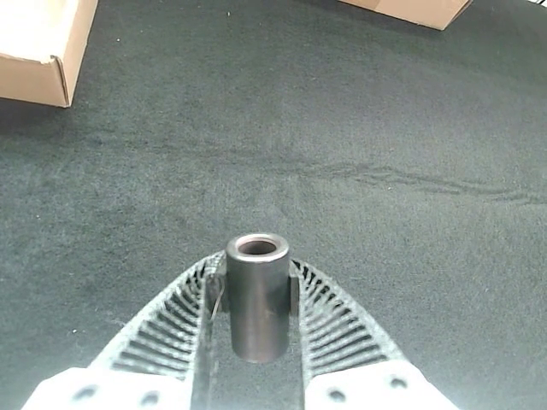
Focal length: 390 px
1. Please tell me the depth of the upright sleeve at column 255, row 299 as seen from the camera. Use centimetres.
approximately 11.6cm
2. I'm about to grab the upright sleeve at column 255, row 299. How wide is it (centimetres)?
approximately 1.9cm
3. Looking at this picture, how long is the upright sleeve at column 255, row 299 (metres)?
approximately 0.042m
